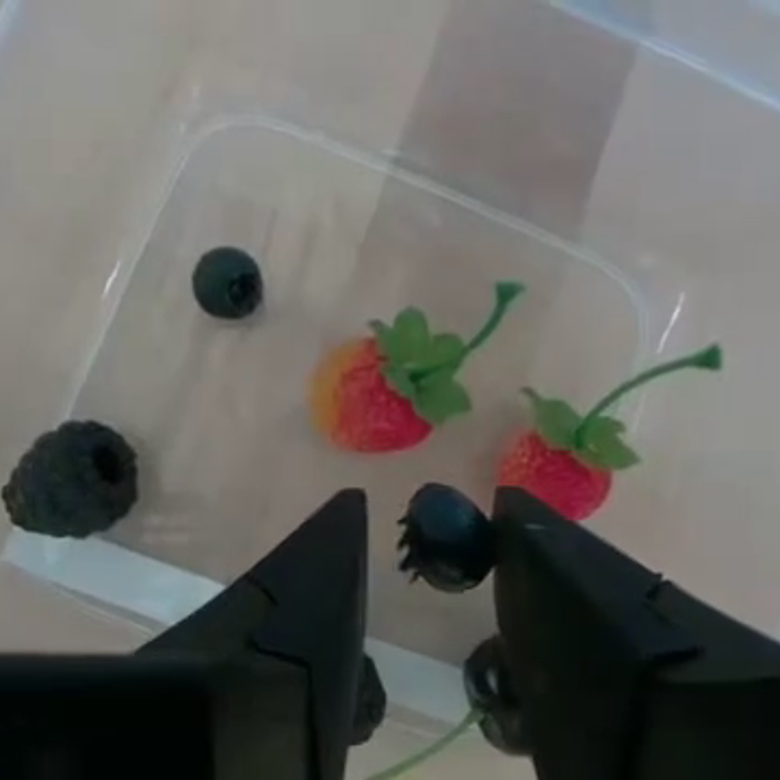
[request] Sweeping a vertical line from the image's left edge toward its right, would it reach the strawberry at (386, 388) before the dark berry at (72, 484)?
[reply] no
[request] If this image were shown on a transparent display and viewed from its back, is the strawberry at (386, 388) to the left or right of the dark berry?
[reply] left
